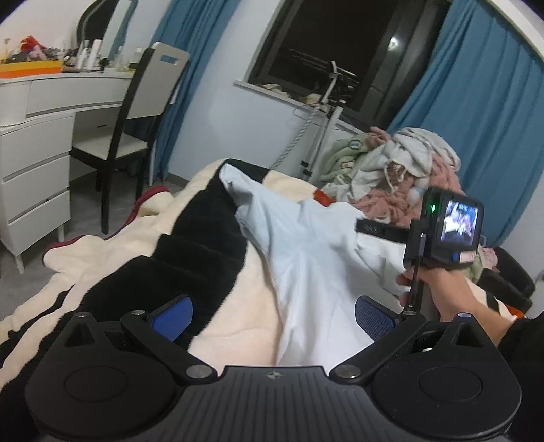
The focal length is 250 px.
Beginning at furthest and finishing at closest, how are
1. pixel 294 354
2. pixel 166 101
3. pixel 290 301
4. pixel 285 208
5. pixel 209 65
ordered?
1. pixel 209 65
2. pixel 166 101
3. pixel 285 208
4. pixel 290 301
5. pixel 294 354

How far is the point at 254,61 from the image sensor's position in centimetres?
131.9

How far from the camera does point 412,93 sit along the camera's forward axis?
1179 millimetres

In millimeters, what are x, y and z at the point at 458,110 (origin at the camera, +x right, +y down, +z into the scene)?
(1190, -828, 1157)

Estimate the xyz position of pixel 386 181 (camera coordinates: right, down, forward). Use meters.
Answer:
(0.519, -0.263, 1.082)

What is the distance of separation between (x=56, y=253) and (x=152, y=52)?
0.853 m

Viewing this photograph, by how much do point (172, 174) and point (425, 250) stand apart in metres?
1.765

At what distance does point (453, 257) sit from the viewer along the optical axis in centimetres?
24.4

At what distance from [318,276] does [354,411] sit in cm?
28.0

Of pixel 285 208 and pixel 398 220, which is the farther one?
pixel 398 220

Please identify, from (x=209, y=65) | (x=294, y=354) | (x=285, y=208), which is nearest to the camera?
(x=294, y=354)

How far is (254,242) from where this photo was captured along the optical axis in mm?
332

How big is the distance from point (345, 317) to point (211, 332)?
0.158 m

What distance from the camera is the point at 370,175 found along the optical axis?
1.117m

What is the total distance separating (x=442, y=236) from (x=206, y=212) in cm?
28.9

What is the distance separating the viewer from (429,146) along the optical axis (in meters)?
1.073

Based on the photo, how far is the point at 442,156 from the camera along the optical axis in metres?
1.054

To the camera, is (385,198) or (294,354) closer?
(294,354)

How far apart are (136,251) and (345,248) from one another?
325 mm

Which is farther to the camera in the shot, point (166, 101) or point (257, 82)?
point (257, 82)

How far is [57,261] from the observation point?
0.717 feet

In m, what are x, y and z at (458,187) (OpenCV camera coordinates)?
(0.935, -0.256, 1.023)

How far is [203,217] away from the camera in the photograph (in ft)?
1.004
